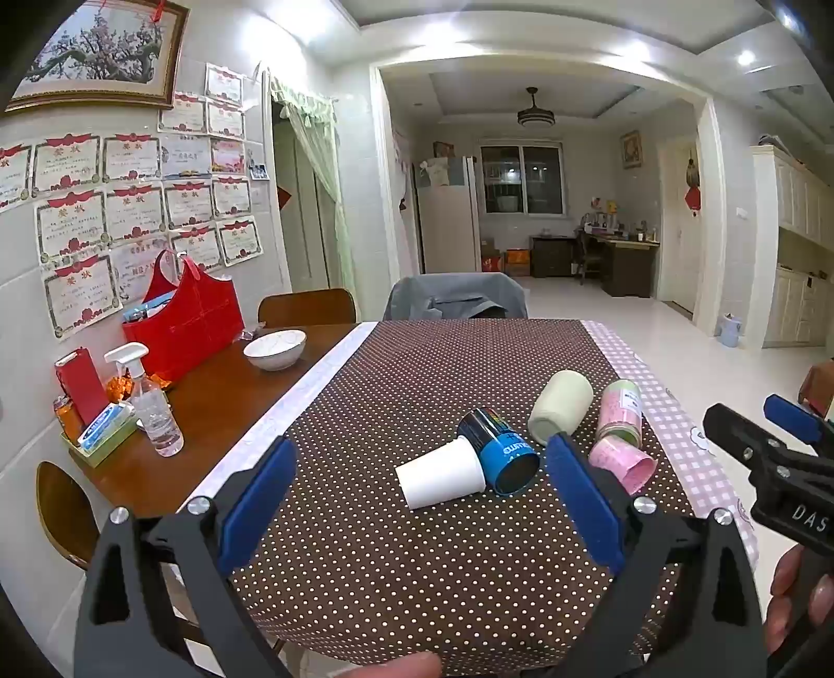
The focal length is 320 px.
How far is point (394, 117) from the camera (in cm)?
264.9
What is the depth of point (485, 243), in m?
4.857
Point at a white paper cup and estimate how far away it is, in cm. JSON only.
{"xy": [443, 477], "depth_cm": 32.8}
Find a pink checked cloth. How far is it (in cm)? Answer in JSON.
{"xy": [673, 418], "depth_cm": 41.3}
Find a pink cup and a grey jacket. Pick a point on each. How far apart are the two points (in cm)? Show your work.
Pink cup: at (623, 462), depth ≈ 29.7 cm
Grey jacket: at (454, 297), depth ≈ 116.2 cm
Gap in the image plane ≈ 33.6 cm
Depth gap = 116.2 - 29.7 = 86.5 cm
Distance = √(gap in the image plane² + depth gap²) = √(33.6² + 86.5²) = 92.8 cm
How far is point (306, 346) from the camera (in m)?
0.862
